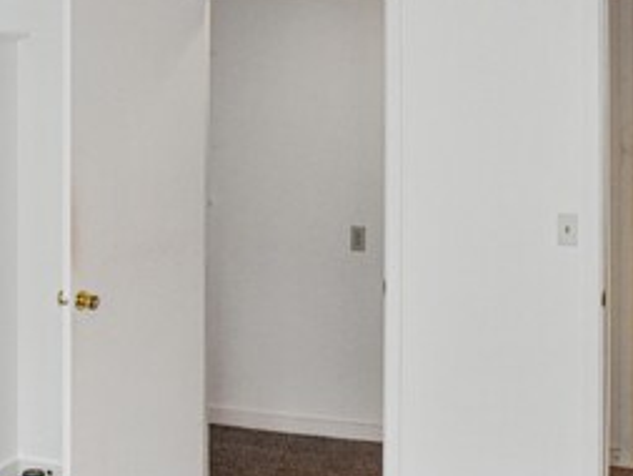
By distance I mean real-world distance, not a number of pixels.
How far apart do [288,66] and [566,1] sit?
1995 millimetres

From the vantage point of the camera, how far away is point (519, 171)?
4.70 metres

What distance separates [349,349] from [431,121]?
6.12 feet

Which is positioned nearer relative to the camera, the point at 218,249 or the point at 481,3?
the point at 481,3

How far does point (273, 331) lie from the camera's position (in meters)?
6.52

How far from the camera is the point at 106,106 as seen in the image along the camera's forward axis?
14.9 feet

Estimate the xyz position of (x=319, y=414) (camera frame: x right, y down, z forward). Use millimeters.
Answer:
(12, 834, 6440)

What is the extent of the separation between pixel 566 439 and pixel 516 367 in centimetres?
30

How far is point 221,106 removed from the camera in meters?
6.51

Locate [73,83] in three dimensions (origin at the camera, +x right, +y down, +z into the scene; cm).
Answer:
(-79, -50, 441)

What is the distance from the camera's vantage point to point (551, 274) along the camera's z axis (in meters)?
4.68

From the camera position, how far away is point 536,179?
15.4 feet

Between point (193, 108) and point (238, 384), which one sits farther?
point (238, 384)

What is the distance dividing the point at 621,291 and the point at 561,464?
1543 mm

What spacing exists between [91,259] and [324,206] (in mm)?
2048

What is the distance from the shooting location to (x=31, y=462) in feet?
17.8

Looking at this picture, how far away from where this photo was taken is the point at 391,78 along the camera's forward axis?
481 cm

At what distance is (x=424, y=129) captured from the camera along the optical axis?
4.79m

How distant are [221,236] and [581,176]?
2379mm

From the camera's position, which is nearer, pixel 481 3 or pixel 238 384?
pixel 481 3

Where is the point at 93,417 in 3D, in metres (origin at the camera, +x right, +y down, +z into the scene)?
(-0.75, 0.60, 4.54)
